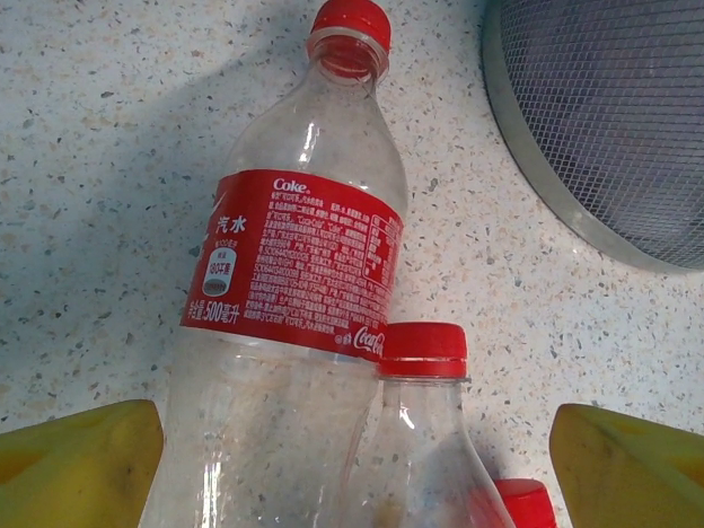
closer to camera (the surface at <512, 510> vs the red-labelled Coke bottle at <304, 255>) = the red-labelled Coke bottle at <304, 255>
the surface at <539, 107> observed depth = 0.202 m
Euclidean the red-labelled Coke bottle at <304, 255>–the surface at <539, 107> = 0.150 m
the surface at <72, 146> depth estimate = 0.159 m
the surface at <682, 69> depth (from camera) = 0.146 m
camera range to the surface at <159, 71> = 0.175 m
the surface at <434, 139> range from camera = 0.209 m
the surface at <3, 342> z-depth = 0.140 m
